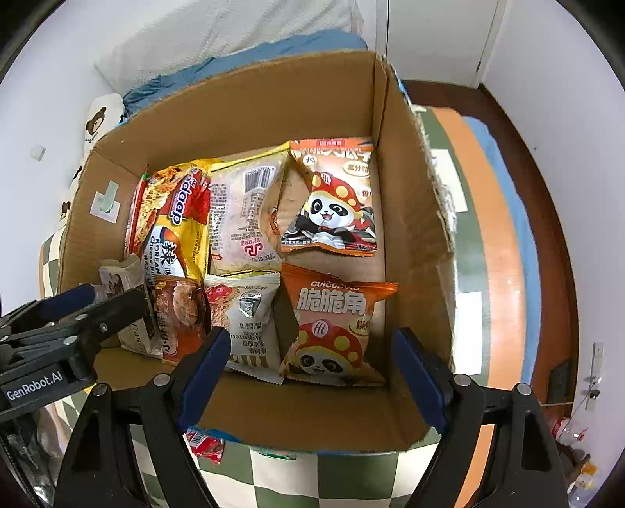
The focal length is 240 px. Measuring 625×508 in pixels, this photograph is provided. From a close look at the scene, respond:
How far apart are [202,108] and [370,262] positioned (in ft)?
0.680

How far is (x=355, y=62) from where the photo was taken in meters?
0.131

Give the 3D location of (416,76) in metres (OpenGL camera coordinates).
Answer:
(0.768, 1.371, -1.231)

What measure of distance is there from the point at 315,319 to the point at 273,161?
0.417 feet

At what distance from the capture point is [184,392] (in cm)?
6.2

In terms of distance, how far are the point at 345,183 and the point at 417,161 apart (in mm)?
76

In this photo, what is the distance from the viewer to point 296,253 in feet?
0.669

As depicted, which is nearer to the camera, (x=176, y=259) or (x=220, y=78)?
(x=220, y=78)

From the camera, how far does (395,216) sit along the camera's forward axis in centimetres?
16.3

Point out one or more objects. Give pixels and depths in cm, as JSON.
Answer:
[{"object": "small red packet", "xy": [205, 444], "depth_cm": 18.6}, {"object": "orange panda chip bag", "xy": [336, 328], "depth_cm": 15.1}]

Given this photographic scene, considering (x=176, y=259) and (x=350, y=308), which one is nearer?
(x=350, y=308)

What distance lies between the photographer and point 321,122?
20.0cm

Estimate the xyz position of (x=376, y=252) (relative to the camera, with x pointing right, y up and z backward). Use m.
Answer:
(0.055, 0.011, -0.198)

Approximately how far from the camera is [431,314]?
0.106 meters

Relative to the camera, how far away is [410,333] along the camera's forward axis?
0.099 meters

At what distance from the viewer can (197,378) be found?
0.072 metres

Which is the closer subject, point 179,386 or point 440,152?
point 179,386

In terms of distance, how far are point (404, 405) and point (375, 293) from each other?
77 mm
